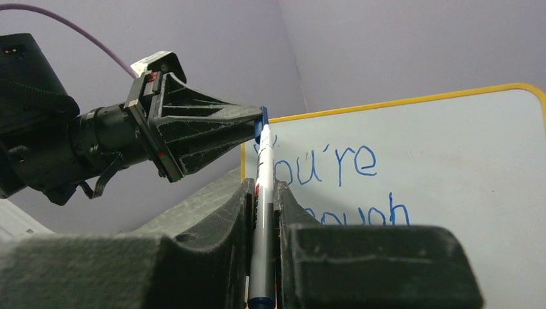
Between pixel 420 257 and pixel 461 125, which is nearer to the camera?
pixel 420 257

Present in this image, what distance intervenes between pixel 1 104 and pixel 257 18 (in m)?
0.757

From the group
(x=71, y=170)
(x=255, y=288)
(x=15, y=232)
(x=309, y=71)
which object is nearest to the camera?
(x=255, y=288)

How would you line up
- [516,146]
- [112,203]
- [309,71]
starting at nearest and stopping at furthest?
[516,146], [112,203], [309,71]

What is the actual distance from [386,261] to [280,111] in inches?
37.27

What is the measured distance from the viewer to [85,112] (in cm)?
62.8

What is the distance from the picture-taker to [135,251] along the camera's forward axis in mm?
34

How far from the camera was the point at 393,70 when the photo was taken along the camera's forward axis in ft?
2.235

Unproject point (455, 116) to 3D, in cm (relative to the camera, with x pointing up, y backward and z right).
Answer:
(3.8, -29.4, 18.8)

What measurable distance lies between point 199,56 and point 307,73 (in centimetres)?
35.9

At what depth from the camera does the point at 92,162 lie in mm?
239

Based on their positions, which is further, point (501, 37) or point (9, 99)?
point (501, 37)

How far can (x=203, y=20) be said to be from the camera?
0.753 meters

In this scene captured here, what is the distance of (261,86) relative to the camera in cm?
90.2

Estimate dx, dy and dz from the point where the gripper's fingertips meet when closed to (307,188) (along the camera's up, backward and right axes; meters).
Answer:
(-0.028, -0.215, 0.043)

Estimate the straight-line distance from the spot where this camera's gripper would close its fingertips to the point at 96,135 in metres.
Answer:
0.172

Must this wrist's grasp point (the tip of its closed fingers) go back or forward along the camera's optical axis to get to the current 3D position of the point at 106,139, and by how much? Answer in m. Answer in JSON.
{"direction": "forward", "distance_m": 0.085}

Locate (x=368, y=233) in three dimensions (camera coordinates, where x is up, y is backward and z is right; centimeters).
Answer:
(-1.0, -3.5, 1.1)

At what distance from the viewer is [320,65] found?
872 millimetres

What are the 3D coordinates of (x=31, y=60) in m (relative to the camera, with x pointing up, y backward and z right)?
(0.072, -0.215, -0.192)

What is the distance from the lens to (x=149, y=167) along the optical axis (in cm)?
74.0

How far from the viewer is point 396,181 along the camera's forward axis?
31.5cm

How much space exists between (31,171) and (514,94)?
0.448m

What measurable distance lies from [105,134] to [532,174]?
1.268 ft

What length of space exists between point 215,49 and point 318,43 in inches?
11.91

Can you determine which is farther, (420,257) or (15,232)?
(15,232)

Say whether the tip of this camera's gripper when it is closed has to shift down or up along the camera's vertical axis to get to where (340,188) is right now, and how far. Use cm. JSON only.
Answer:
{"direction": "down", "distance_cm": 2.4}
